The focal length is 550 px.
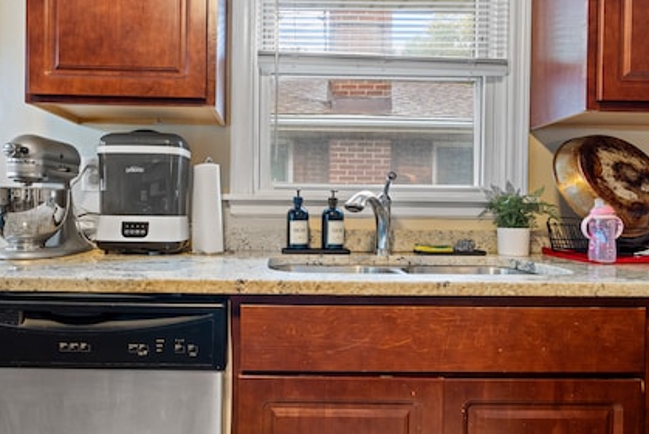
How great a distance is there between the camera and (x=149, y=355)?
1.20 metres

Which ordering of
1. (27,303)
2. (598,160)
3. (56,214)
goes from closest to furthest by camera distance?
1. (27,303)
2. (56,214)
3. (598,160)

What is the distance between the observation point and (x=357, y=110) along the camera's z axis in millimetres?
2038

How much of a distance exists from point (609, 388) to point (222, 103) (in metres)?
1.35

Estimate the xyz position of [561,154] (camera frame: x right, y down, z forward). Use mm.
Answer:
(799, -213, 1926)

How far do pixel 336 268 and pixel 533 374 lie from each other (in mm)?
742

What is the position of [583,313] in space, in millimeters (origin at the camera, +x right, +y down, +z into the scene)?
(587, 221, 1297)

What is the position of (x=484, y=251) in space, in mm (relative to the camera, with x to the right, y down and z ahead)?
(550, 121, 1953)

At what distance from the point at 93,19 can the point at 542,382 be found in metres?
1.52

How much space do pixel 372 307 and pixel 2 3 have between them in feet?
5.63

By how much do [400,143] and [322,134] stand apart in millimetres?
288

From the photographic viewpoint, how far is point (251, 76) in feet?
6.43

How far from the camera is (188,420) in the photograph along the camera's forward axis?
1.22 m

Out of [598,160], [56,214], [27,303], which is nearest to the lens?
[27,303]

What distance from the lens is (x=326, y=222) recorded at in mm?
1893

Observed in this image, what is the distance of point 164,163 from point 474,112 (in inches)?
44.8

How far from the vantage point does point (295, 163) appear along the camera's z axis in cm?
201

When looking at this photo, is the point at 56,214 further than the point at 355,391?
Yes

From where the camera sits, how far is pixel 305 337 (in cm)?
125

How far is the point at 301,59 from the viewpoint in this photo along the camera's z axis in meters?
1.97

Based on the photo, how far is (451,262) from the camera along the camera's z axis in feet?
6.17

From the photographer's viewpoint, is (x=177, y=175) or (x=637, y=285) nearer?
(x=637, y=285)
